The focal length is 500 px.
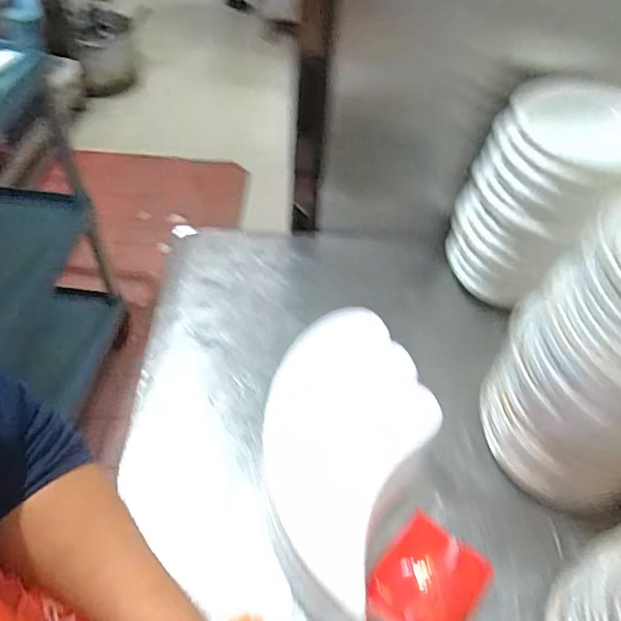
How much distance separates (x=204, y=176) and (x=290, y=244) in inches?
63.64

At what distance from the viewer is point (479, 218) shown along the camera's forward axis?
0.737 metres

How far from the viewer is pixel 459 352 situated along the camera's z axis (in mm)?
787

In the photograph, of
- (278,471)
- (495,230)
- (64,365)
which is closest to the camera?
(278,471)

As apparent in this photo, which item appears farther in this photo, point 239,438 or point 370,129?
point 370,129

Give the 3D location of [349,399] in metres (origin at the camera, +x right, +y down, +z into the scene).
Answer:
(0.042, 0.098, 0.548)

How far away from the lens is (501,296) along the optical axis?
2.419ft

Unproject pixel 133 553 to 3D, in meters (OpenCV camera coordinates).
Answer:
(-0.115, 0.158, 0.321)

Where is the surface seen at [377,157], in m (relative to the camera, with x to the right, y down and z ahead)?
(0.126, -0.287, 0.959)

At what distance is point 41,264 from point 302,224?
0.696m

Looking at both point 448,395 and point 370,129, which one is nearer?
point 448,395

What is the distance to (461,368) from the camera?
0.784 meters

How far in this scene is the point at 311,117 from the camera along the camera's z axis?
769 mm

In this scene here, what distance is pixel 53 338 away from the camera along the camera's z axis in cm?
150.2

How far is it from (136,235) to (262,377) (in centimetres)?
159.3

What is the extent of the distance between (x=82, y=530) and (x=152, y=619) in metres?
0.070

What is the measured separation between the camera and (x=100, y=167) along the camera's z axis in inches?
86.89

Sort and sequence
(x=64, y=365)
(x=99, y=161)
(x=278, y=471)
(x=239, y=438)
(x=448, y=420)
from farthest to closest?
(x=99, y=161) > (x=64, y=365) > (x=448, y=420) > (x=239, y=438) > (x=278, y=471)

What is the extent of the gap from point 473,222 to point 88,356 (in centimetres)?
127.0

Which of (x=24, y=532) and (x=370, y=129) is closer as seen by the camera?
(x=24, y=532)

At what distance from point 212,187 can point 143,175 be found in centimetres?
30.5

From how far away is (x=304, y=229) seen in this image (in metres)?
0.887

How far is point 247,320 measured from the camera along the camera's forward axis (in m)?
0.744
